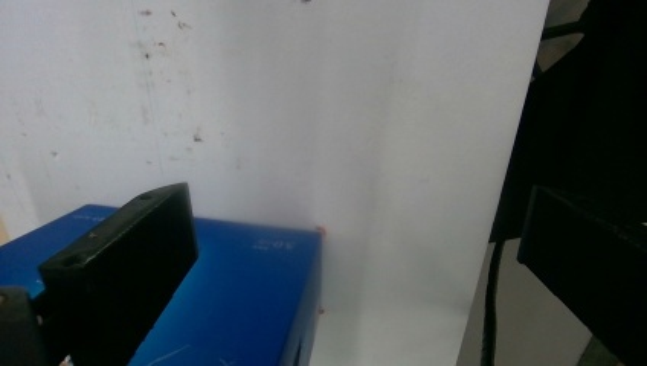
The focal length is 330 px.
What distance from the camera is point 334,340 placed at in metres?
0.35

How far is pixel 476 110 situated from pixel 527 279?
96.4cm

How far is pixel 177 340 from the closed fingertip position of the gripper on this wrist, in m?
0.14

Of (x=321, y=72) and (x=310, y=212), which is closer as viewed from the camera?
(x=321, y=72)

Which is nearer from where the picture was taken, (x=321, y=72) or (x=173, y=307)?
(x=173, y=307)

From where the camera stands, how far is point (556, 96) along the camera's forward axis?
38.5cm

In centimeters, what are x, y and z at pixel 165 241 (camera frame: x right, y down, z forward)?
(-4.0, 1.5, 8.4)

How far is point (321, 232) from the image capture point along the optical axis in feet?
0.99

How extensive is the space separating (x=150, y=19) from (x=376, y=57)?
0.18 metres

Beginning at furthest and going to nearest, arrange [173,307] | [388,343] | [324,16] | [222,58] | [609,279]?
[388,343]
[222,58]
[324,16]
[173,307]
[609,279]

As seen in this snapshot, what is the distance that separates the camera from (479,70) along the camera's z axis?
0.23 meters

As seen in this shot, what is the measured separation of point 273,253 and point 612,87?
15.05 inches

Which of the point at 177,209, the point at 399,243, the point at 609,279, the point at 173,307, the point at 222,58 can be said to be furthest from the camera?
the point at 399,243

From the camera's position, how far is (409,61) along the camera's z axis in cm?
23.8

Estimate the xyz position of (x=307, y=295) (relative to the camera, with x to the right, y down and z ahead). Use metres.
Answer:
(-0.011, 0.084, 0.246)

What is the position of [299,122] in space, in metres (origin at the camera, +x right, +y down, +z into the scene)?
(-0.018, -0.048, 0.267)

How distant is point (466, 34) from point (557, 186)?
0.852ft

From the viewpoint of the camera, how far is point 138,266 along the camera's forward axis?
7.3 centimetres

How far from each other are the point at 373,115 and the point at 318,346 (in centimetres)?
25.4

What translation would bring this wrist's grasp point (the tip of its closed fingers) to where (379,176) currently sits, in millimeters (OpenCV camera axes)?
(36, -12, 161)

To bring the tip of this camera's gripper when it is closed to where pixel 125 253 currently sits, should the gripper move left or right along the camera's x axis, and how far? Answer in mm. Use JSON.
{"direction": "left", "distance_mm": 52}

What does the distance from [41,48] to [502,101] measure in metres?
0.38

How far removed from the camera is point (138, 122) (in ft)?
0.95

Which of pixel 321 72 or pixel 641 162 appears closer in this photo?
pixel 321 72

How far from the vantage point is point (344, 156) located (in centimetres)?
27.2

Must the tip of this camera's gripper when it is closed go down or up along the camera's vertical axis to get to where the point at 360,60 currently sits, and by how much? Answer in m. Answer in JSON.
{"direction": "up", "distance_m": 0.097}

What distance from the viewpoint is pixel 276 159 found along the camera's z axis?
28.2 centimetres
